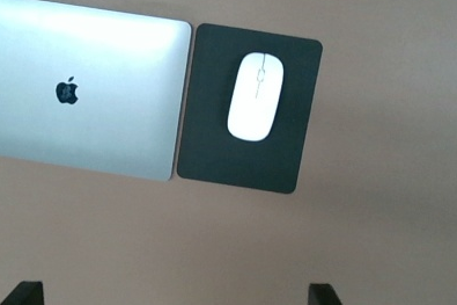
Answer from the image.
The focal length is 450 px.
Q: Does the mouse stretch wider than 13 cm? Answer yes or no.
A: no
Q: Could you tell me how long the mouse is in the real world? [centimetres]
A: 11.4 cm
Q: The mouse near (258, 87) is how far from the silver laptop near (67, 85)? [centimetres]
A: 25.1 cm
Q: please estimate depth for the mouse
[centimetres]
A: 57.8 cm
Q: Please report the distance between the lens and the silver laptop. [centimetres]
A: 59.2 cm
